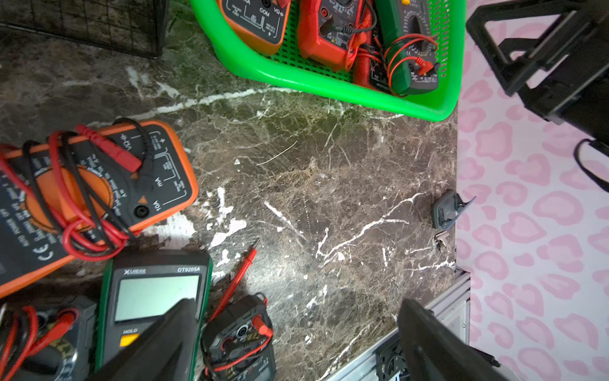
> From the camera's view, to which side is the orange multimeter @ [45, 251] displaced from the gripper, right or left?
A. right
B. left
B.
> Suppose a grasp at the current spot misses the green-edged multimeter @ [149, 279]. Seen from the camera, which side of the empty grasp is the green-edged multimeter @ [149, 279] on, right or left?
A. right
B. left
B.
> If this photo were rotated 90 degrees counterclockwise, would the green-edged multimeter @ [149, 279] be below or above the orange multimeter @ [45, 251]?
A. below
B. above
B.
